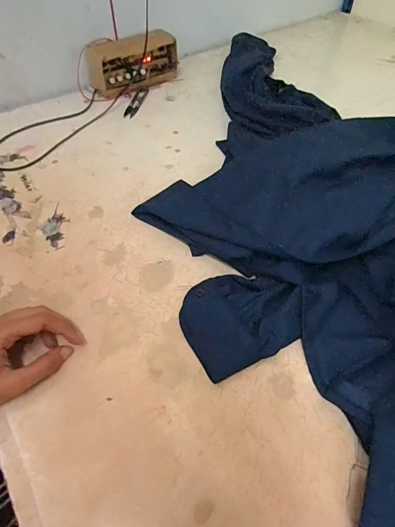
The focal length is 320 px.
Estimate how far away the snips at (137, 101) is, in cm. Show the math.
Endpoints: (147, 87), (129, 118)
Real size ~ 7.3 cm
Apparent size = sqrt((147 - 129)**2 + (118 - 87)**2) = 36 px
Depth = focal length * real size / apparent size = 320 * 7.3 / 36 = 64.9 cm
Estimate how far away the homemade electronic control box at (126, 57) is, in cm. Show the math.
Endpoints: (88, 74), (177, 54)
Real size ~ 19.5 cm
Apparent size = sqrt((177 - 88)**2 + (74 - 54)**2) = 91 px
Depth = focal length * real size / apparent size = 320 * 19.5 / 91 = 68.6 cm
